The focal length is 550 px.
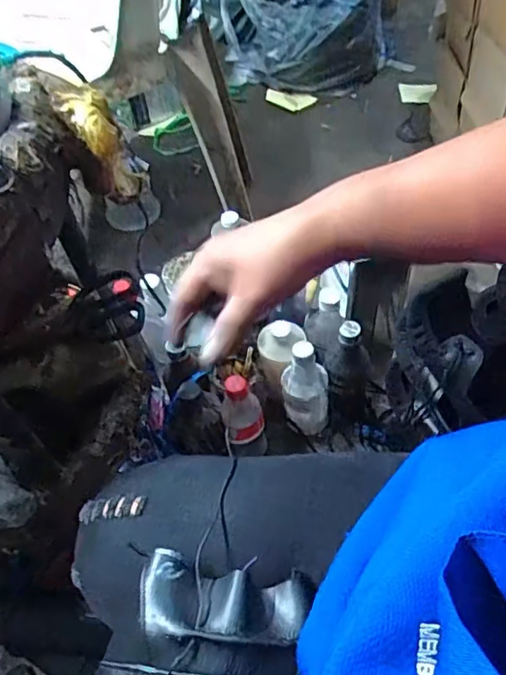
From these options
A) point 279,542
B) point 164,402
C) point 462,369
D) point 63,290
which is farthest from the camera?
point 164,402

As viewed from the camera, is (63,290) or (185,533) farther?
(63,290)

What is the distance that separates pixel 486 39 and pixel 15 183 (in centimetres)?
90.2

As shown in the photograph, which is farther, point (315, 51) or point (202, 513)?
point (315, 51)

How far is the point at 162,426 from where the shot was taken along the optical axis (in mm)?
785

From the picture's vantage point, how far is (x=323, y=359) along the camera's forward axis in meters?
0.813

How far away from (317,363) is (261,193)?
74.3cm

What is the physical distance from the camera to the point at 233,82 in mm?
1517

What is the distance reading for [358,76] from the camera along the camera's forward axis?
1.532m

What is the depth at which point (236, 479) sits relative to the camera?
1.172 feet

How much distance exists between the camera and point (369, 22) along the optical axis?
144.8 cm

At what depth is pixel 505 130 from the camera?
31.4 cm

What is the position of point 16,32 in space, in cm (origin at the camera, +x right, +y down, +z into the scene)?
(-38.2, -48.7, 99.8)

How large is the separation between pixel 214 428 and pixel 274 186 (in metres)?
0.829

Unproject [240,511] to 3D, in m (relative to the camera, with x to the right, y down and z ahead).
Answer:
(-0.007, 0.114, 0.339)

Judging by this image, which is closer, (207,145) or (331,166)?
(207,145)

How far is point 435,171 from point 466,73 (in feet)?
3.154

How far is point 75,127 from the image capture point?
0.465m

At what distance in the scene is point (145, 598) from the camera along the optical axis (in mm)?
292

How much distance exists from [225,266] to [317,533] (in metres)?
0.186

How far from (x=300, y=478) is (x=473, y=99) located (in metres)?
0.961

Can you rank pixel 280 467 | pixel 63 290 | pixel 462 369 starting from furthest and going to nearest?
pixel 63 290
pixel 462 369
pixel 280 467

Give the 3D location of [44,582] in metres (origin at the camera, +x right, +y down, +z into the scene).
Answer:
(-0.270, 0.329, 0.705)
